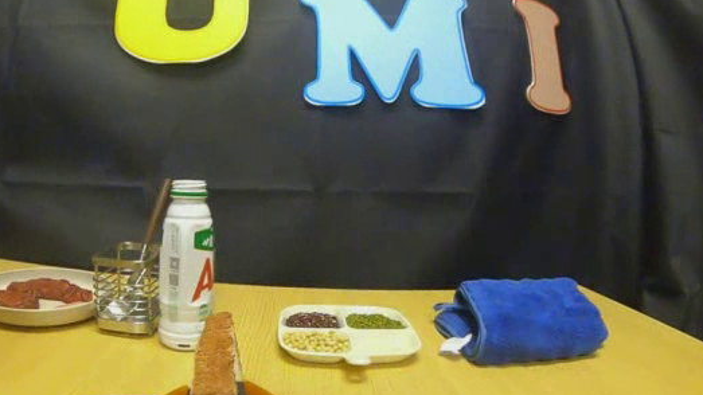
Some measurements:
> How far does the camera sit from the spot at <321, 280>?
0.769 m
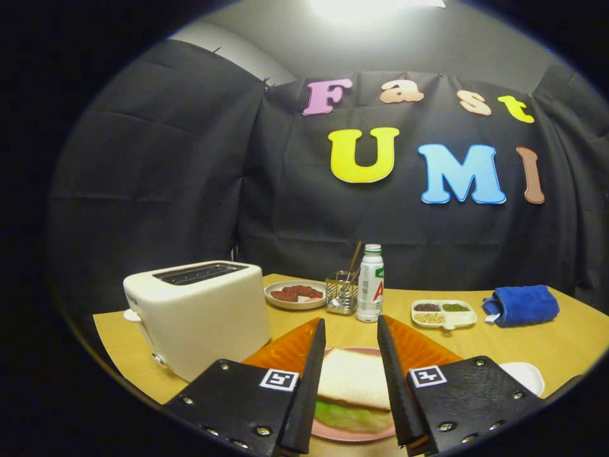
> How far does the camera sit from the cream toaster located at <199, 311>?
0.198 m
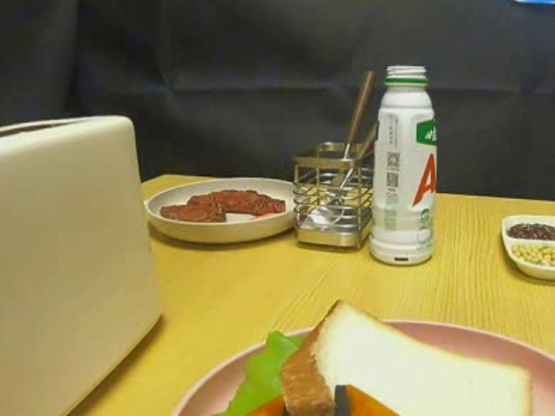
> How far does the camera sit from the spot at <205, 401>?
0.201 m
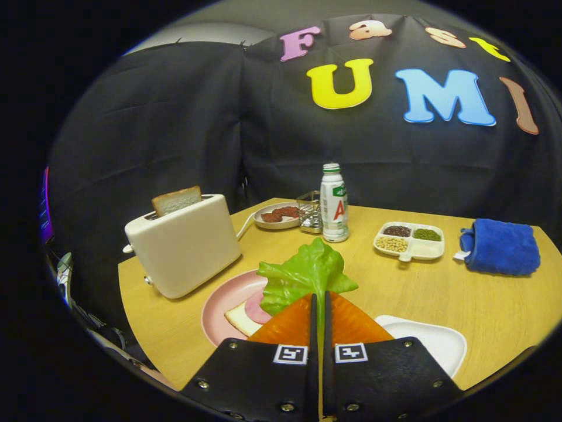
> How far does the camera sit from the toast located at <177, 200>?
0.328 m
